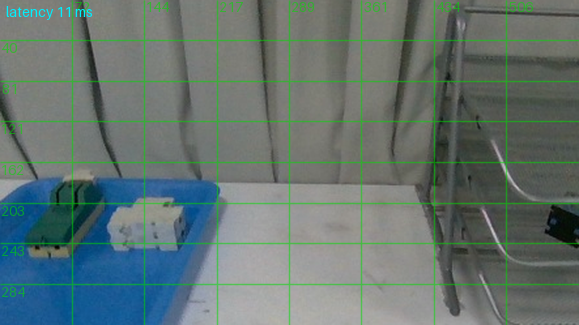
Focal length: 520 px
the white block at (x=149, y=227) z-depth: 580 millimeters
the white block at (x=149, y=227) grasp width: 82 millimeters
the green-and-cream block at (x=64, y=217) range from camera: 598 millimeters
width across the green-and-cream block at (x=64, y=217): 54 millimeters
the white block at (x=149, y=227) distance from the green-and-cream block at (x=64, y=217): 107 millimeters
